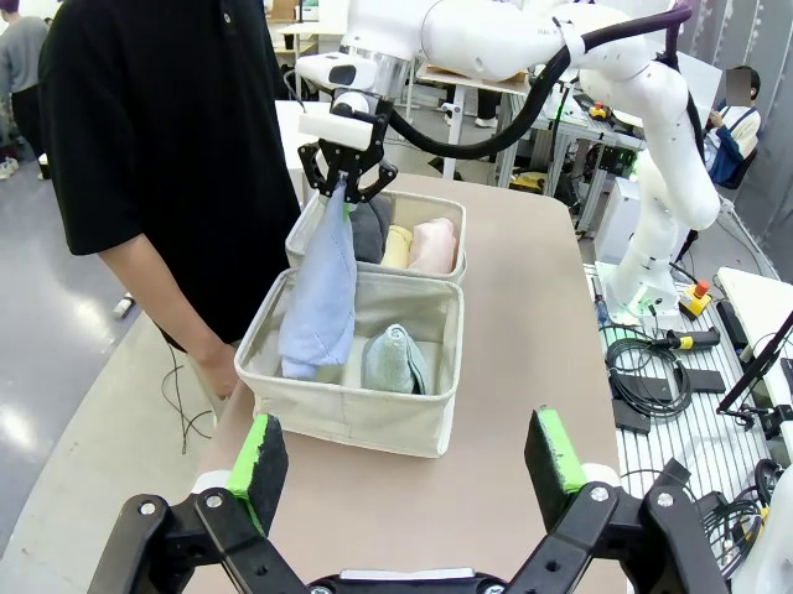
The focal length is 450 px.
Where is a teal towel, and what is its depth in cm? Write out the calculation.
Position in the image: (394, 365)
Edges: (394, 391), (398, 324)
Size in the image = √((398 - 394)² + (391 - 324)²) = 67 px
True size ≈ 8.0 cm
Distance = focal length × true size / size in the image = 450 × 8.0 / 67 = 53.7 cm
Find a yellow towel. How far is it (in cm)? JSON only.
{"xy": [400, 238], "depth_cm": 83.0}
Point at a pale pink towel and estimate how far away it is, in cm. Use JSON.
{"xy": [434, 248], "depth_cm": 76.7}
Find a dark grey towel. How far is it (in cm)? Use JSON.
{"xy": [369, 219], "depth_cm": 76.2}
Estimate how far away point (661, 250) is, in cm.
91.2
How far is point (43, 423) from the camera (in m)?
1.42
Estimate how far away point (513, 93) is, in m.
2.20
